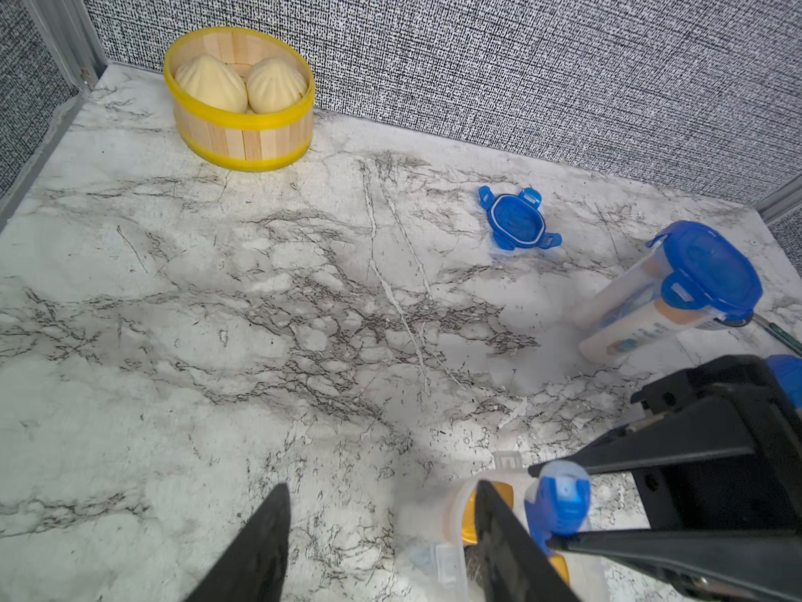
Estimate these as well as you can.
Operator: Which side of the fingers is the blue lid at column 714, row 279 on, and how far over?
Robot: 10.8 in right
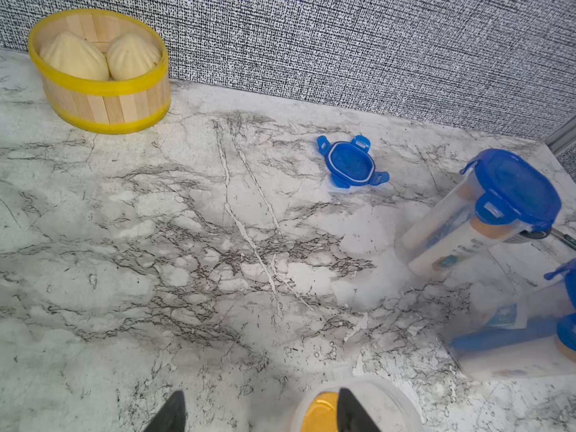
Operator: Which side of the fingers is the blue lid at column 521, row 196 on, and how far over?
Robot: 9.7 in right
